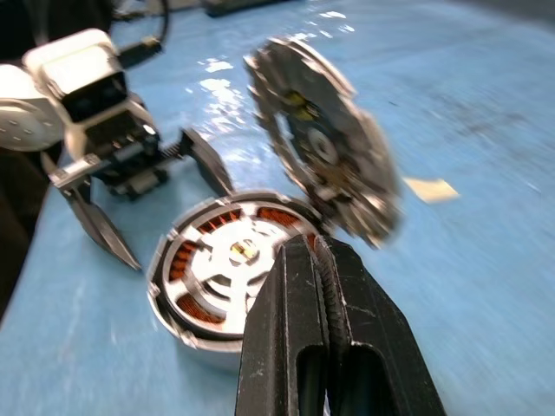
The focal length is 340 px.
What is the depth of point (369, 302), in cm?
6.9
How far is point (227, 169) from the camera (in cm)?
29.5
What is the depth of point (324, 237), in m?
0.091
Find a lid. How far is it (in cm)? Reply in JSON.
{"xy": [324, 156], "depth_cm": 15.1}
